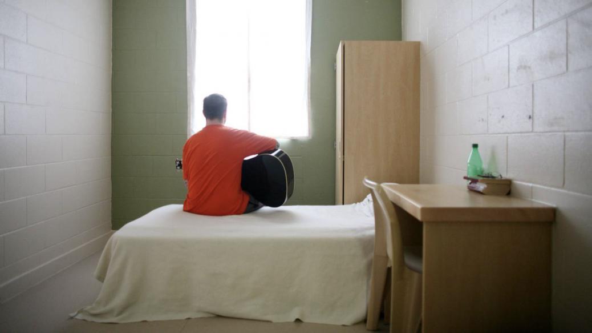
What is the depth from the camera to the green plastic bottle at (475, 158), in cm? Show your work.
Edge pixels: (475, 143), (475, 177)
Actual size across the view ≈ 19.2 cm
Size in the image = 177 − 143 = 34 px
Focal length ≈ 370 px
Distance from the camera = focal length × actual size ÷ size in the image = 370 × 19.2 ÷ 34 = 208.9 cm
